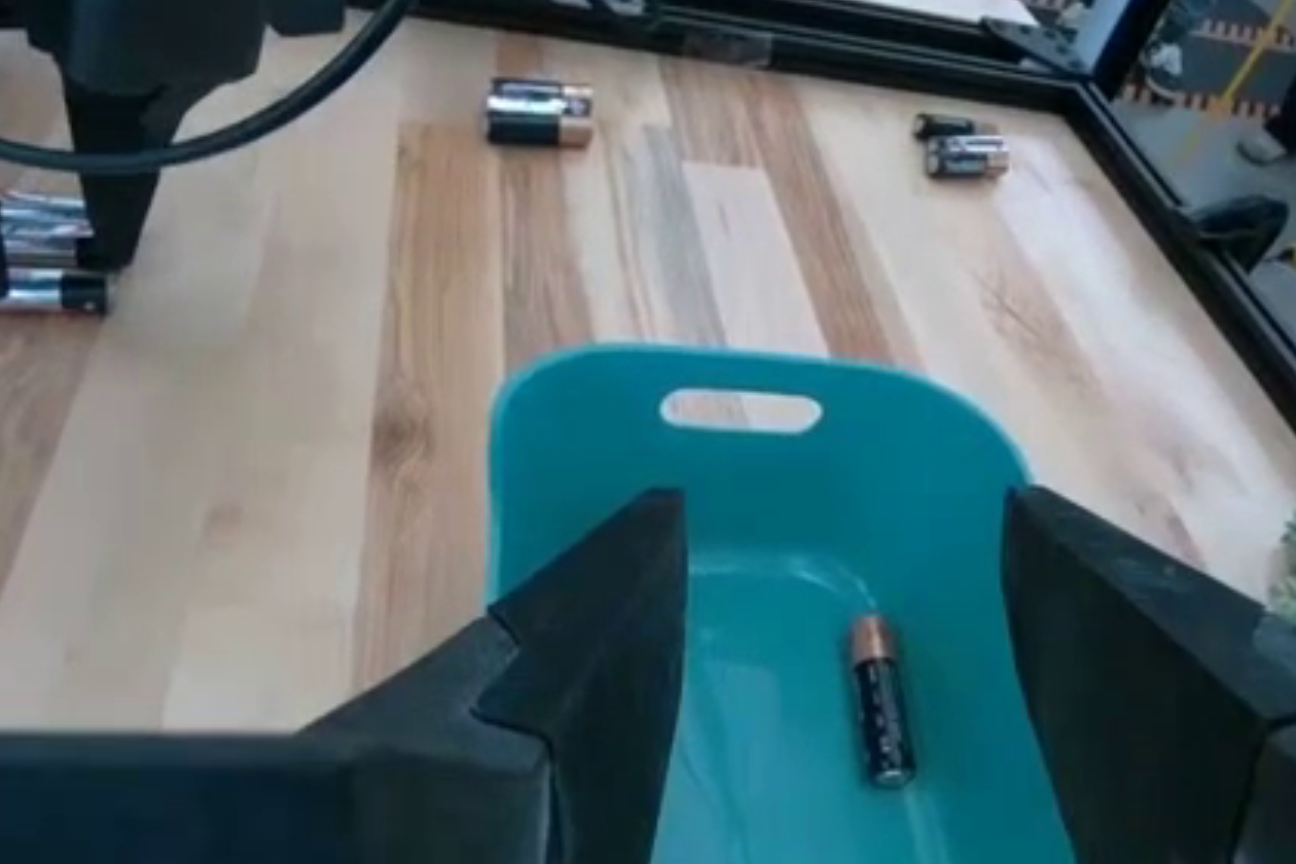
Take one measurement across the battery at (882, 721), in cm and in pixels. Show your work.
Physical size ≈ 4.8 cm
Opposite edges: (864, 619), (895, 786)
Size in the image = √((895 − 864)² + (786 − 619)²) = 170 px
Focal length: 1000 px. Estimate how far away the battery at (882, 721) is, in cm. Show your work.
Depth = focal length × physical size ÷ size in the image = 1000 × 4.8 ÷ 170 = 28.2 cm
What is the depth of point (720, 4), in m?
0.601
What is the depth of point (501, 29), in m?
0.533
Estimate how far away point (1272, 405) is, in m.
0.477
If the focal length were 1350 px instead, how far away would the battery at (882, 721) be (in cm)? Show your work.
Depth = focal length × physical size ÷ size in the image = 1350 × 4.8 ÷ 170 = 38.1 cm
